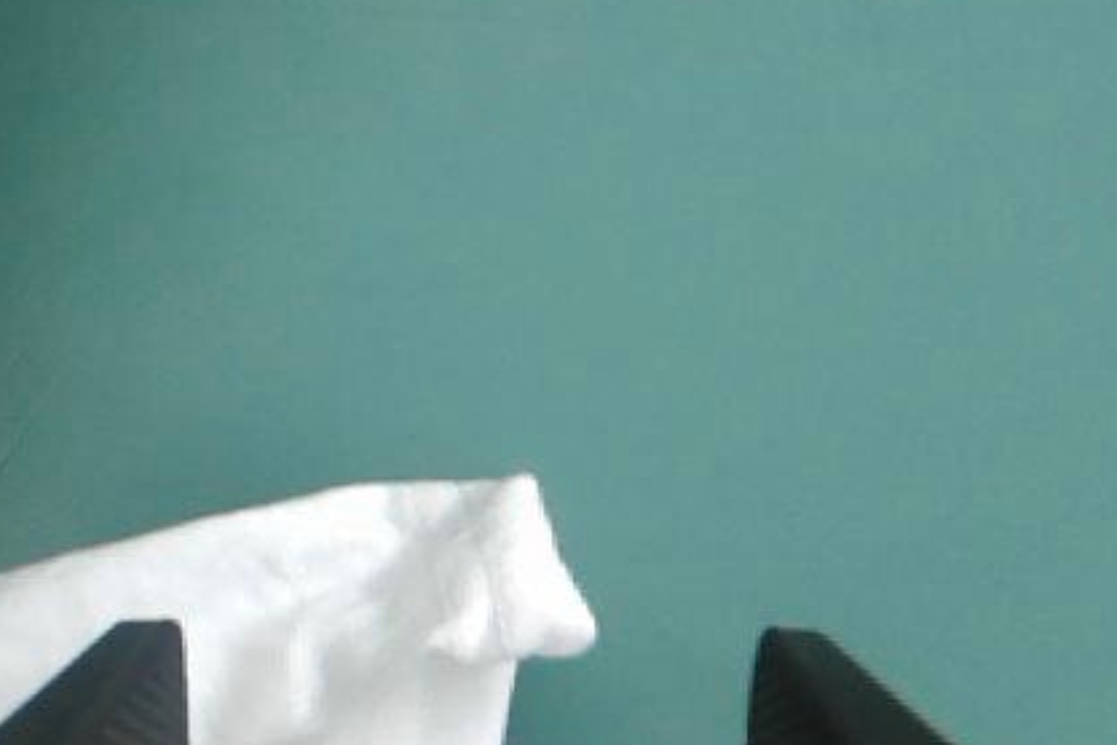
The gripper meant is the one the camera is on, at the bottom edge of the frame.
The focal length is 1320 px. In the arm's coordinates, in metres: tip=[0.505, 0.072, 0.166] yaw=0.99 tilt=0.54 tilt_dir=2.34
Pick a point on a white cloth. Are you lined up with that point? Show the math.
White cloth: at (360, 623)
Going straight down, the gripper lands at: (395, 668)
Offset right in the image: about -0.005 m
Offset up in the image: about 0.006 m
Image right, in the arm's axes = (cos(yaw), sin(yaw)) = (cos(0.99), sin(0.99)) = (0.549, 0.836)
Image up, in the arm's axes = (-sin(yaw), cos(yaw)) = (-0.836, 0.549)
Move = offset right * image right + offset up * image up = -0.005 * (0.549, 0.836) + 0.006 * (-0.836, 0.549) = (-0.008, -0.001) m
Goal = tip + move = (0.505, 0.072) + (-0.008, -0.001) = (0.497, 0.071) m
Distance to move = sqrt((-0.008)^2 + (-0.001)^2) = 0.008 m
Lined up (within 0.02 m)? 0.008 < 0.02, so yes
